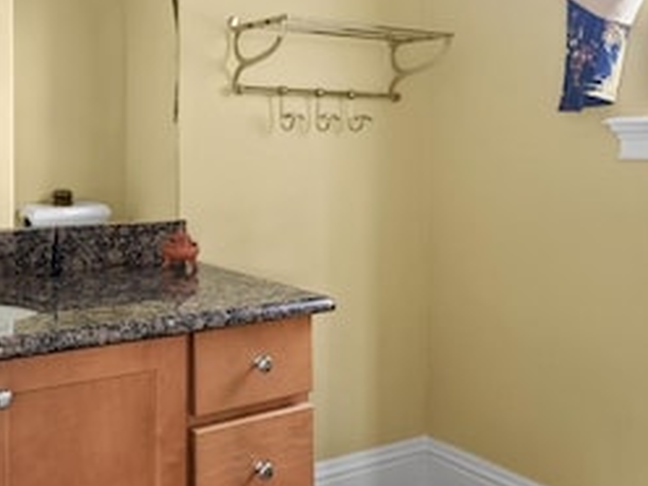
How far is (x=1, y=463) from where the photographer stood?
1.33 meters

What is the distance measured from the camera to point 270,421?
5.72 feet

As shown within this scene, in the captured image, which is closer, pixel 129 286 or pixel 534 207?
pixel 129 286

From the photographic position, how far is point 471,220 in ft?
8.98

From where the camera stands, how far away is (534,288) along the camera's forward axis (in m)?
2.58

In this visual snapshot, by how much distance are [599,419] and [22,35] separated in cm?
190

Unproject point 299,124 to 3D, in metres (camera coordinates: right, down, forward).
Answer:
(-0.08, -0.38, 2.47)

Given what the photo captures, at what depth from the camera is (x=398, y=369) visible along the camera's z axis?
2.85 meters

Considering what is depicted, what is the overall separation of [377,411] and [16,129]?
5.13ft

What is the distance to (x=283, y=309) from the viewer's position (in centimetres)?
171

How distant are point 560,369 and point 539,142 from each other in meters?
0.66

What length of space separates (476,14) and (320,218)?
829mm

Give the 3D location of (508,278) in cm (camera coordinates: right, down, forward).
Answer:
(54, 9, 265)

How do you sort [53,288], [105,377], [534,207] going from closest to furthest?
[105,377], [53,288], [534,207]

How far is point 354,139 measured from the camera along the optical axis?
262 centimetres

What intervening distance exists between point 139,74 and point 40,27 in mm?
319

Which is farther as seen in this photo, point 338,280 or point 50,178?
point 338,280

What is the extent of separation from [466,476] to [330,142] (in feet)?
3.85

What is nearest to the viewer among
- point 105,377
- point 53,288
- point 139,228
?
point 105,377

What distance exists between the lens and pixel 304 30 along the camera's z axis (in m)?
2.40

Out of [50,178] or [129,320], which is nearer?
[129,320]

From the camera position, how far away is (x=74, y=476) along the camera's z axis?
4.73ft

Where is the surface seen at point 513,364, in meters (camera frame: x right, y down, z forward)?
(0.55, 0.35, 2.67)
